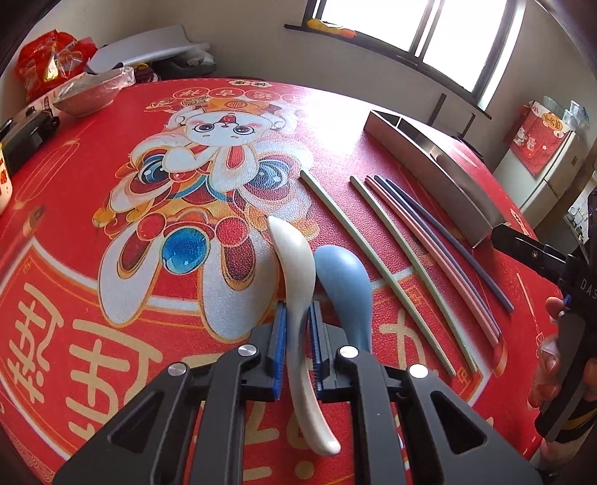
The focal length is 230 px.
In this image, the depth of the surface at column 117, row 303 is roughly 11.0 centimetres.
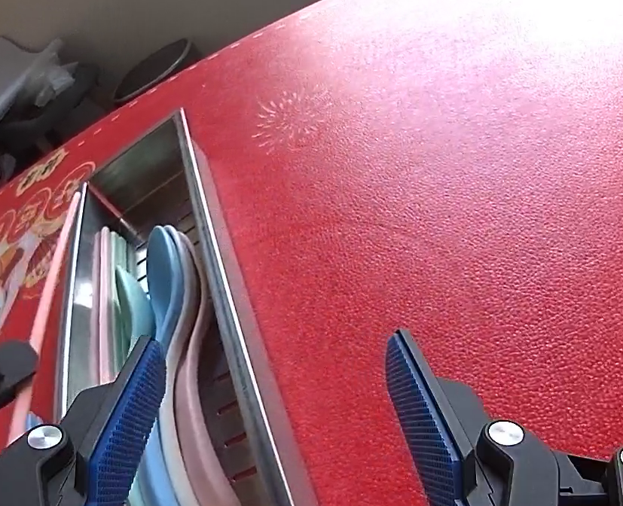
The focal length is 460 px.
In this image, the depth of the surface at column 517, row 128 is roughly 20.9 centimetres.
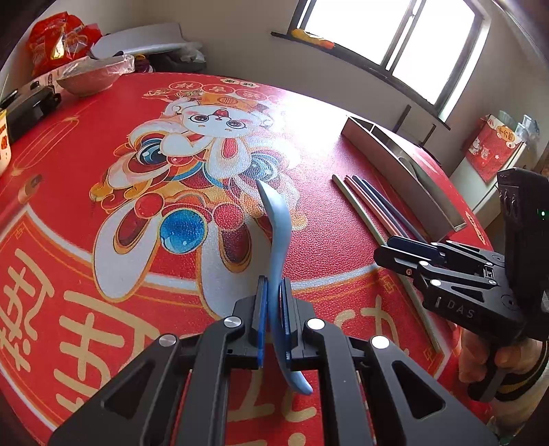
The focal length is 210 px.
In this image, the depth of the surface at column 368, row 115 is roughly 119.6 centimetres.
